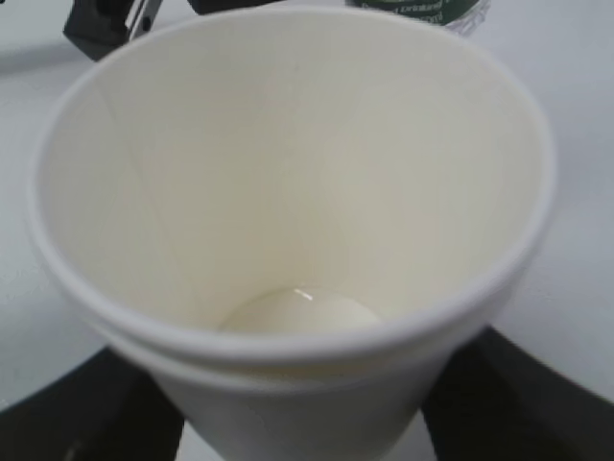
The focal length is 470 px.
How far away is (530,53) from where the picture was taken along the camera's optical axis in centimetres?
36.4

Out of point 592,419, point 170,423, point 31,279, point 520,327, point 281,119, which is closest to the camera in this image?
point 592,419

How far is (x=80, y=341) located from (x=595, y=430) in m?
0.176

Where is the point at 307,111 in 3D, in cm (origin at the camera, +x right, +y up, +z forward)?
(0.0, 2.5, 11.4)

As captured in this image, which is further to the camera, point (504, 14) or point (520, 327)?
point (504, 14)

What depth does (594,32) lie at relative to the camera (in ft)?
1.276

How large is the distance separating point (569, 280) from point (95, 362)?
0.588ft

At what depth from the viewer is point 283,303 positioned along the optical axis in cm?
15.1

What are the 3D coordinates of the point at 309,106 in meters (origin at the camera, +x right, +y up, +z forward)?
(0.000, 0.026, 0.113)

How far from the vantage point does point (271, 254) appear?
144 millimetres

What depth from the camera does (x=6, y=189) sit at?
0.859 feet

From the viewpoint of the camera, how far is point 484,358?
0.079 m

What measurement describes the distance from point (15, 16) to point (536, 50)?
1.578 feet

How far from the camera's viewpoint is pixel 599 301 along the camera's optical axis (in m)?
0.183

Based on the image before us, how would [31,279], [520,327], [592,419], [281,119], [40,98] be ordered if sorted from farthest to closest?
[40,98], [31,279], [520,327], [281,119], [592,419]

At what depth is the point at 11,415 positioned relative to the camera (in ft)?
0.217

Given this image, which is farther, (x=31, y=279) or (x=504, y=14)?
(x=504, y=14)

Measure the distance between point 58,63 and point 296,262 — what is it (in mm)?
321

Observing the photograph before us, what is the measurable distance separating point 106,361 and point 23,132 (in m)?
0.280

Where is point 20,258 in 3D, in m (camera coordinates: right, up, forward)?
(-0.134, -0.021, 0.221)

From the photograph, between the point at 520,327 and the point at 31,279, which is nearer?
the point at 520,327

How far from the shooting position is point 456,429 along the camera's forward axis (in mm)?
92

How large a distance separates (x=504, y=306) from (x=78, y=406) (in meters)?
0.156
